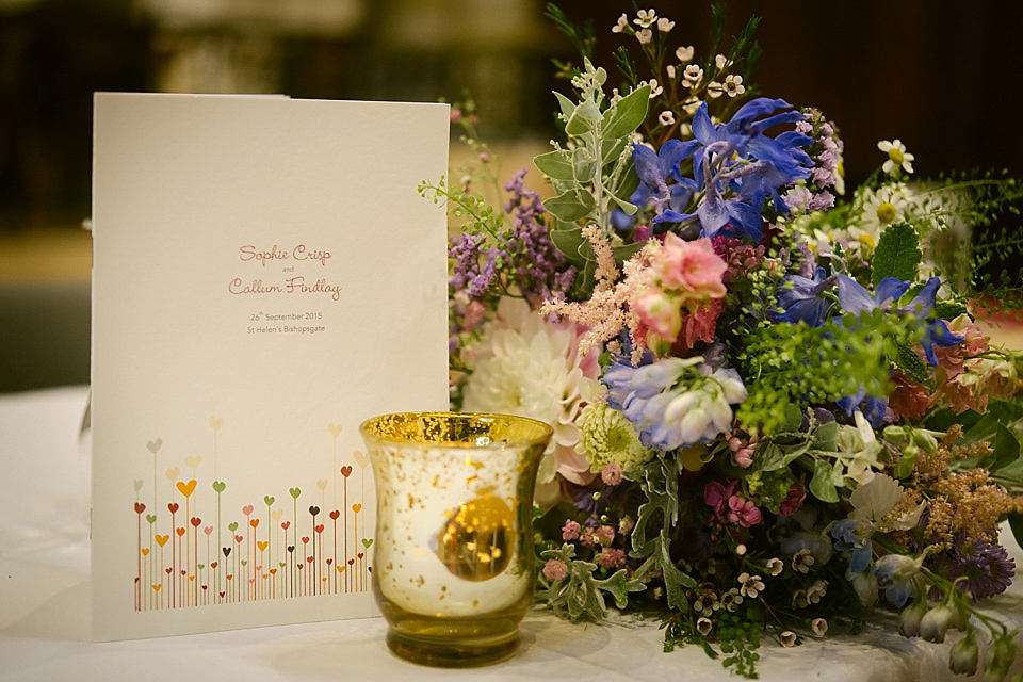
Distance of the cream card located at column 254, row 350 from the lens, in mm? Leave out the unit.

554

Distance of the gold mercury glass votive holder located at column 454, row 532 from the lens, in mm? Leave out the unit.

507

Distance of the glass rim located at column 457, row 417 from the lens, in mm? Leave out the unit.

564

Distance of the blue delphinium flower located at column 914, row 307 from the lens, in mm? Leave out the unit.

522

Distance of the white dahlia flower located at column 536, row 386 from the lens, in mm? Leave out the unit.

621

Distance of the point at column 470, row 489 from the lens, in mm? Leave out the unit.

507

